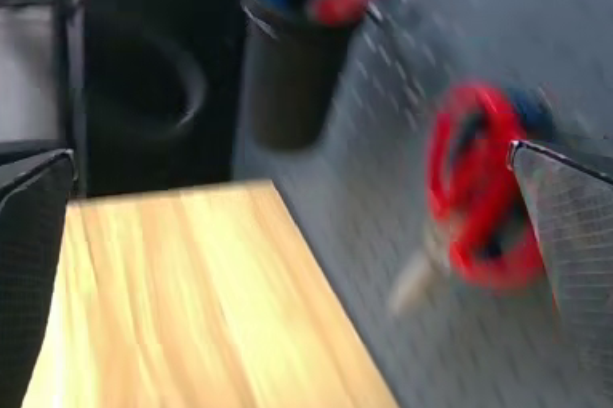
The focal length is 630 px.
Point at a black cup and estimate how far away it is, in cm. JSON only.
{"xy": [296, 53], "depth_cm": 38.9}
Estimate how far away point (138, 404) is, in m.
0.437
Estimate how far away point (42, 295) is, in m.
0.089
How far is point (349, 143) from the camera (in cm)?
49.6
